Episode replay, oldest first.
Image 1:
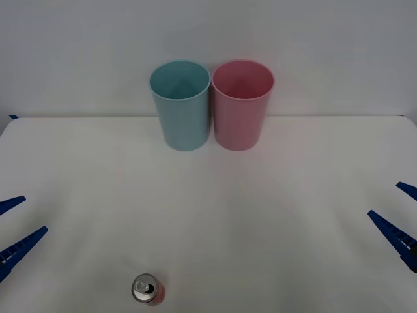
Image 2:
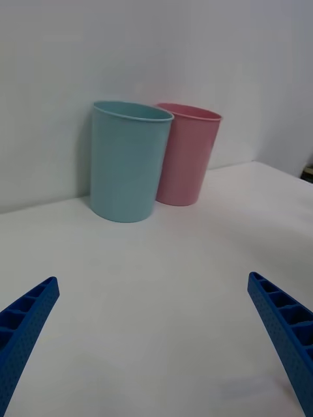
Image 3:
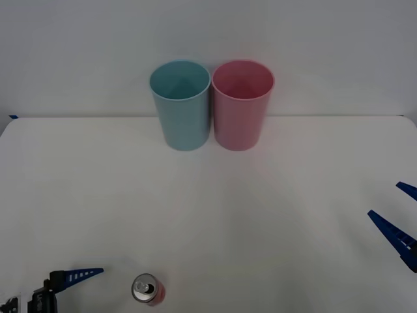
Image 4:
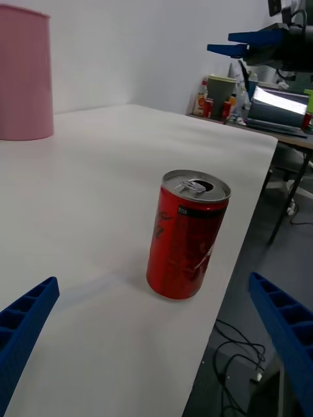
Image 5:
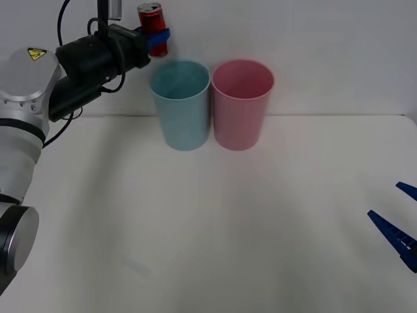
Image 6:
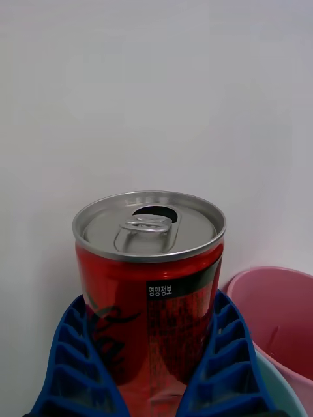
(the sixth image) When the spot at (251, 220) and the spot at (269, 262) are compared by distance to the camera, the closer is the spot at (251, 220).
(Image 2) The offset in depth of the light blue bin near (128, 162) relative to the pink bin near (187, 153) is -4.1 in.
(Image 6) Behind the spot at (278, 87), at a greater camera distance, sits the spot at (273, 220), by 3.6 in.
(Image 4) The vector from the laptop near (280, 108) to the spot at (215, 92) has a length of 18.2 in.
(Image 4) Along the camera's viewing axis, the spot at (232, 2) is 65.8 in out.
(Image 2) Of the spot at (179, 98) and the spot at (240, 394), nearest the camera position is the spot at (240, 394).
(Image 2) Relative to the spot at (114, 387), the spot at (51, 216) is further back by 10.0 in.
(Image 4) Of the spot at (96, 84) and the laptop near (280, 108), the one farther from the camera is the laptop near (280, 108).
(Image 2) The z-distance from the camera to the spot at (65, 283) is 15.4 in.
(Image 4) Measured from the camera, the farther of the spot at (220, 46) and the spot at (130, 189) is the spot at (220, 46).
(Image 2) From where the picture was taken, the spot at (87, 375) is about 11.3 in away.
